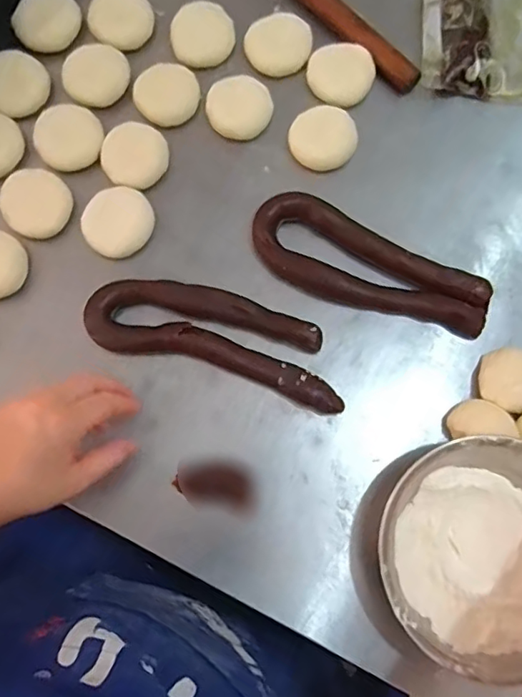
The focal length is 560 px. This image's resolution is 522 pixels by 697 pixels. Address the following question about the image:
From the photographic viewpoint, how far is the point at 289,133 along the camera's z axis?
577mm

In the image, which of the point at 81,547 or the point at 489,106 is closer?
the point at 81,547

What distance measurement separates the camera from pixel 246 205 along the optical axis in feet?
1.86

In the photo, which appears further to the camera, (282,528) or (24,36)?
(24,36)

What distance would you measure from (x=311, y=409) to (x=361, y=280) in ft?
0.43

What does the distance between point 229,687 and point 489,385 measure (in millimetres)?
341

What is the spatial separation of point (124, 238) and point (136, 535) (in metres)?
0.28

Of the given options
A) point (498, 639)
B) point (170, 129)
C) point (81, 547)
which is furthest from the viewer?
point (170, 129)

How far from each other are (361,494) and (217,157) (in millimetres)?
365

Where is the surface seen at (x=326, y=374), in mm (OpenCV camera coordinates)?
(63, 25, 541)

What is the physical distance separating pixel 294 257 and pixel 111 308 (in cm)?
18.1

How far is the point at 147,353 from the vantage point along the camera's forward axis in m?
0.53

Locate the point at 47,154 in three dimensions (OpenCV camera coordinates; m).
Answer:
(-0.216, -0.196, 0.564)

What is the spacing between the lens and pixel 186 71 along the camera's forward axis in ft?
1.96

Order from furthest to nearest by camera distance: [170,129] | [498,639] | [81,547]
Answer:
[170,129]
[81,547]
[498,639]

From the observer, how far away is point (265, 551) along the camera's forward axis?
516mm

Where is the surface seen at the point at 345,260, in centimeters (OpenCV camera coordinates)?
(8.3, -8.6, 54.6)

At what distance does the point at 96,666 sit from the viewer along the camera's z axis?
1.208 feet

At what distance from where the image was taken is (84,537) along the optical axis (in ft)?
1.73

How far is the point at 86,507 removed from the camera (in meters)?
0.53

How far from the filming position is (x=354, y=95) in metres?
0.59

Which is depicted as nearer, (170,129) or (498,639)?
(498,639)

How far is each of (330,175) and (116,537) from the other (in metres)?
0.42
